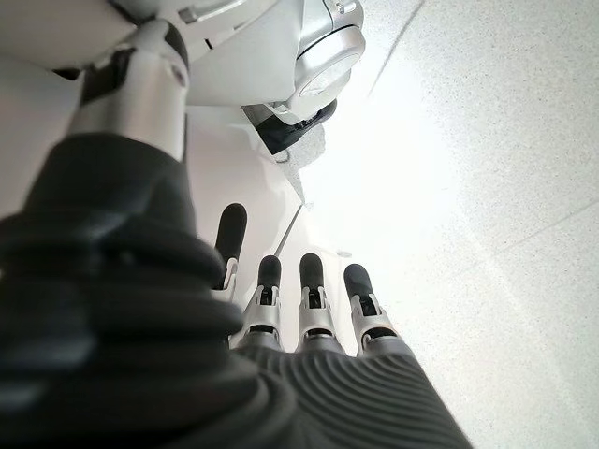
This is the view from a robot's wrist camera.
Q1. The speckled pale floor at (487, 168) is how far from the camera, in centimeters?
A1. Close to 53.2 centimeters.

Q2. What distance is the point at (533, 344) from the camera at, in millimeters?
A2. Close to 557 millimeters.

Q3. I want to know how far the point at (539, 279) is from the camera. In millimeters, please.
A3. It's roughly 538 millimeters from the lens.

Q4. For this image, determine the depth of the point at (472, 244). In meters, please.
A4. Close to 0.562 meters.

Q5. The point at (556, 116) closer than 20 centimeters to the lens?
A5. no

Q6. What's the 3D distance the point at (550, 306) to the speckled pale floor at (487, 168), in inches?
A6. Estimated: 12.0 inches.

